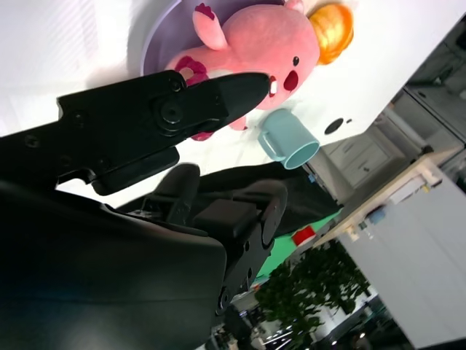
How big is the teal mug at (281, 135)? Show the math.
Real span ≈ 11.2 cm
Edge pixels: (266, 118), (305, 162)
Apparent span = sqrt((305 - 266)^2 + (162 - 118)^2) = 59 px
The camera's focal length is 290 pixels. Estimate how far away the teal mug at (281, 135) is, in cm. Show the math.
Distance = focal length * real span / apparent span = 290 * 11.2 / 59 = 55.1 cm
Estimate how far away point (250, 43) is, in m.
0.285
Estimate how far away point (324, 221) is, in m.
1.228
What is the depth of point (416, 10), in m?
0.502
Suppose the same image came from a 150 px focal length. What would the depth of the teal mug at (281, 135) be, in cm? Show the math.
Distance = focal length * real span / apparent span = 150 * 11.2 / 59 = 28.5 cm
